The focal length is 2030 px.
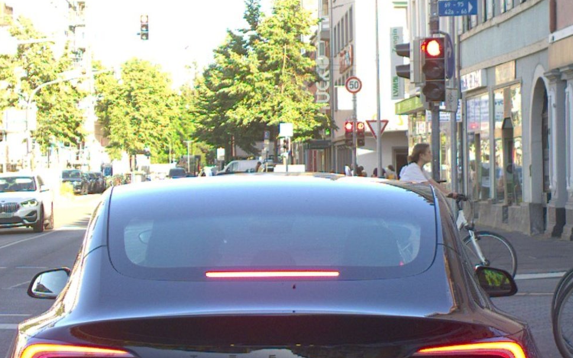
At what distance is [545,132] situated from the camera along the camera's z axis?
143 feet

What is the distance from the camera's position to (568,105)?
39445 millimetres

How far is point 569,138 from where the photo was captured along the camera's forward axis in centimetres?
3942

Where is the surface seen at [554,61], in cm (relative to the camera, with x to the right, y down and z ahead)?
(557, -243, 4218)

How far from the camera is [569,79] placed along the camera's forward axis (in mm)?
39714

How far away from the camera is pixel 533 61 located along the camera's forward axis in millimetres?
44829

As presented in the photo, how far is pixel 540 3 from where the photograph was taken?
143 feet

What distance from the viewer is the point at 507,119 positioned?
49.3 meters

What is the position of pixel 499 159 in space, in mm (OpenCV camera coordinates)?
(5393, -495, 51332)

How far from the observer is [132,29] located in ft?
212

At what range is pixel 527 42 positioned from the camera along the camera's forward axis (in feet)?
151
